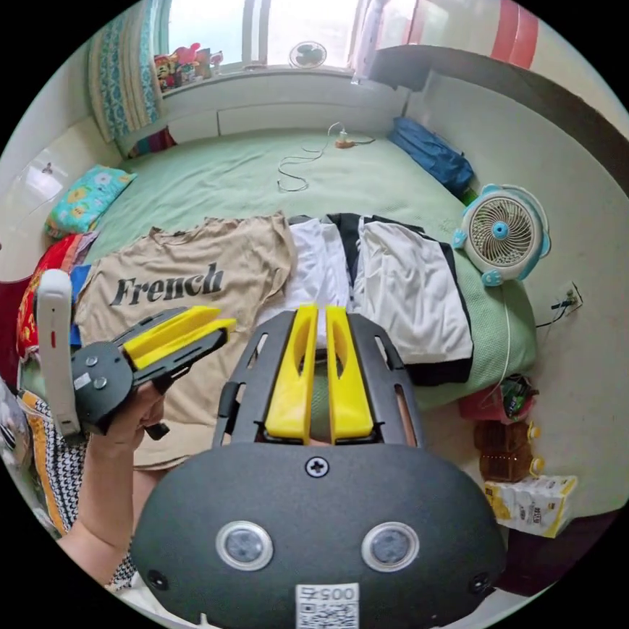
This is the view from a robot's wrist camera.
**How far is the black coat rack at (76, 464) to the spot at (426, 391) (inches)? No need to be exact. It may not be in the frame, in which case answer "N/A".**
N/A

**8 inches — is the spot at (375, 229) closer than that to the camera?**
nope

